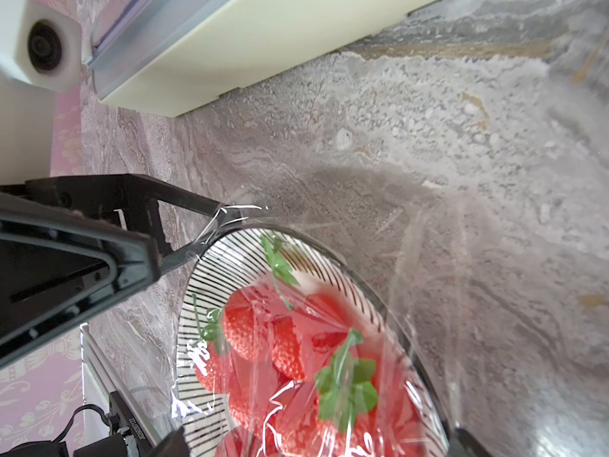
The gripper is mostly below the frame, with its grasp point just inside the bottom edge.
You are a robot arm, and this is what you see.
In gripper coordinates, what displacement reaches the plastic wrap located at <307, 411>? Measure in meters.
0.003 meters left / 0.023 meters down / 0.032 meters forward
